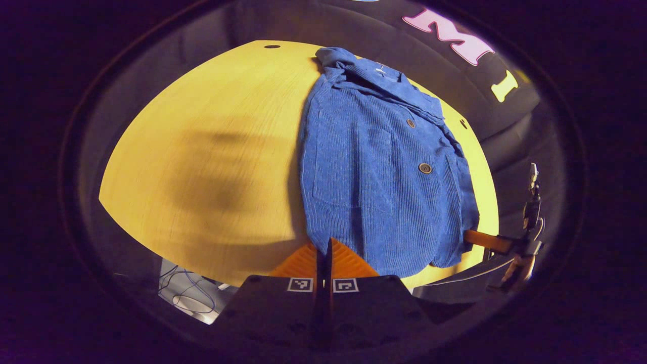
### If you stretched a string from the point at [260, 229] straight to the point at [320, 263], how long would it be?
6.3cm

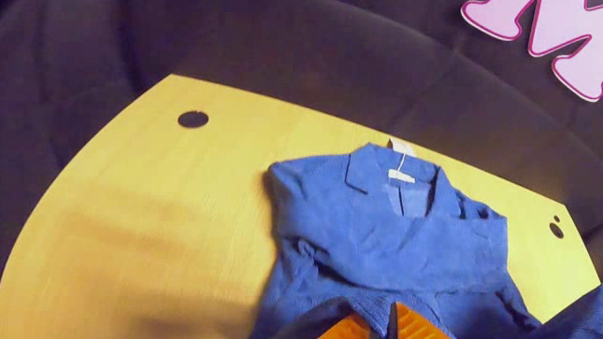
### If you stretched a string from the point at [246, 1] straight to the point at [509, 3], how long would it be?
45.5cm

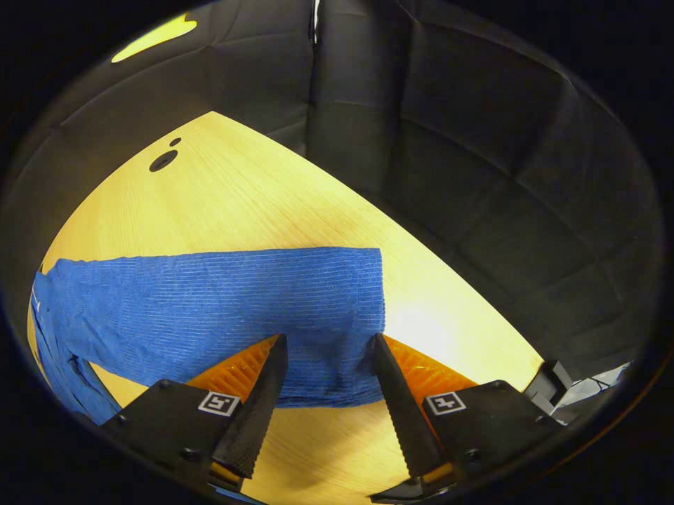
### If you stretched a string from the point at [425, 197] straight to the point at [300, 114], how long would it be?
45.5cm

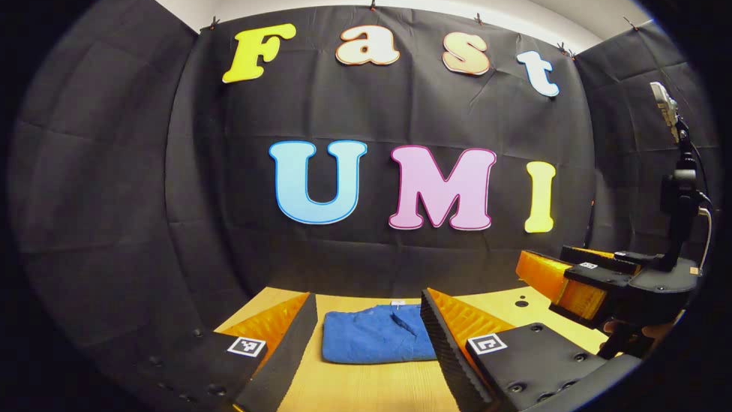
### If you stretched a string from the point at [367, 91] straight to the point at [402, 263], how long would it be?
71.1cm

